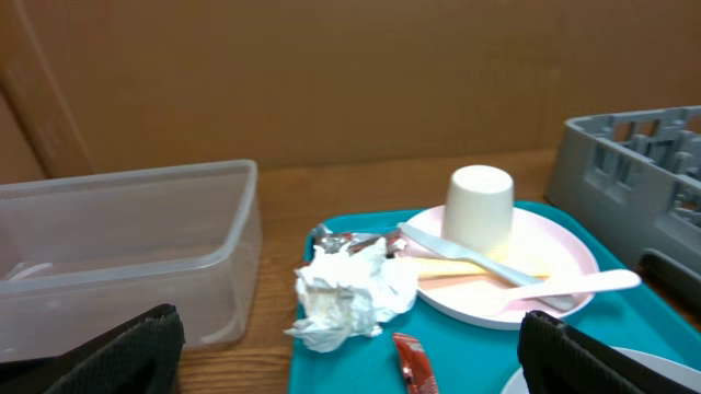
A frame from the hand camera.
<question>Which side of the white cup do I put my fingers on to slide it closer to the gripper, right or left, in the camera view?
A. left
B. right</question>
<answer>B</answer>
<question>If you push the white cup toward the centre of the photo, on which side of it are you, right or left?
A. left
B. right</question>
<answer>B</answer>
